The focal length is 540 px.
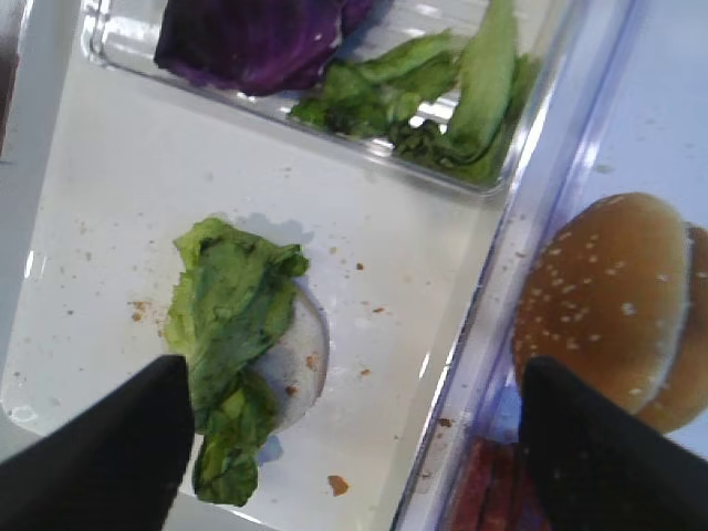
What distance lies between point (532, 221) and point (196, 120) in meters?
0.181

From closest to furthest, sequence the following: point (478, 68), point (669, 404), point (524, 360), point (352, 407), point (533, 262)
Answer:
point (669, 404)
point (524, 360)
point (478, 68)
point (533, 262)
point (352, 407)

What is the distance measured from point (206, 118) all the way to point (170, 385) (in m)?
0.206

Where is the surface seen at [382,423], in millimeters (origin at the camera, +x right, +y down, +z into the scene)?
(13, 93, 289)

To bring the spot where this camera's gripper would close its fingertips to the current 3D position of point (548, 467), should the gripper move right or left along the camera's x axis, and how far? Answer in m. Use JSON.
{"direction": "right", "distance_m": 0.037}

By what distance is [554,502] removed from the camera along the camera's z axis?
102mm

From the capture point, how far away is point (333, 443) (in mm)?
295

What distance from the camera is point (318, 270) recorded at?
28.5 centimetres

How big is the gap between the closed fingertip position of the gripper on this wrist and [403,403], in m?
0.176

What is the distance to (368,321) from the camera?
0.931ft

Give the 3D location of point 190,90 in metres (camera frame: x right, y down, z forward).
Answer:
(-0.086, -0.083, 0.282)

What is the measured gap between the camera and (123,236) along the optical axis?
300 mm

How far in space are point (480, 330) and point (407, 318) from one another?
3.8 cm

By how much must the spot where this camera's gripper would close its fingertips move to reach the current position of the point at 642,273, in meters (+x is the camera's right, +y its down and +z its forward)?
(0.091, -0.025, 0.055)

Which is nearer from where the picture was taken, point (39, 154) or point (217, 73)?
point (217, 73)

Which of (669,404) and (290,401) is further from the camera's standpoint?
(290,401)

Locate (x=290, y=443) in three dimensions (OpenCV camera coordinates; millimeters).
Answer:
(-37, 107, 299)

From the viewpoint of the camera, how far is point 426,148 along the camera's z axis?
0.256m

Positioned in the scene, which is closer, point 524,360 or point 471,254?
point 524,360

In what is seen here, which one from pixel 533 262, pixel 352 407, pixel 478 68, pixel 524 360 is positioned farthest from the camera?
pixel 352 407

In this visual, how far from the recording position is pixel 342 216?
0.917ft

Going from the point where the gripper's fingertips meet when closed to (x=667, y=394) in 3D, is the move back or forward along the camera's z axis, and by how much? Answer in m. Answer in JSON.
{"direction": "forward", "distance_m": 0.071}

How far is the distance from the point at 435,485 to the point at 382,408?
0.050 m

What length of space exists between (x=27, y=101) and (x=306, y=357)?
19.6 centimetres

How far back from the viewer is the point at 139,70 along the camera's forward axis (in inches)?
11.31

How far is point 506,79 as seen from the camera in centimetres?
24.2

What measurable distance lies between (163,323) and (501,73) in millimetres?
219
